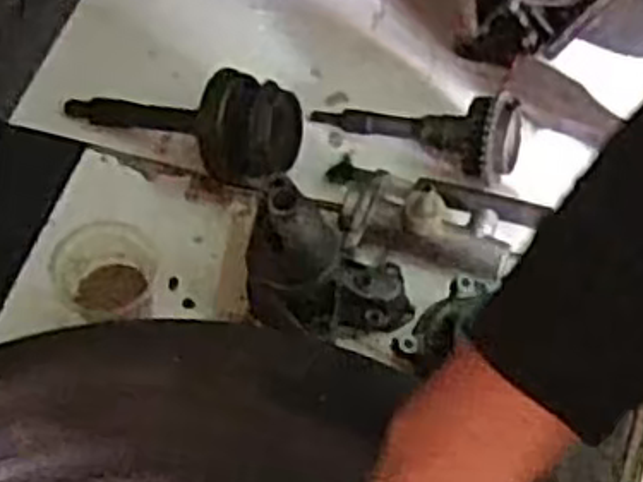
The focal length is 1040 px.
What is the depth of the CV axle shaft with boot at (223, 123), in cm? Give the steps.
Edge pixels: (68, 101), (262, 185)
Real span ≈ 16.5 cm
Span in the image = √((262 − 68)² + (185 − 101)²) = 211 px
Depth = focal length × real span / span in the image = 1040 × 16.5 / 211 = 81.3 cm
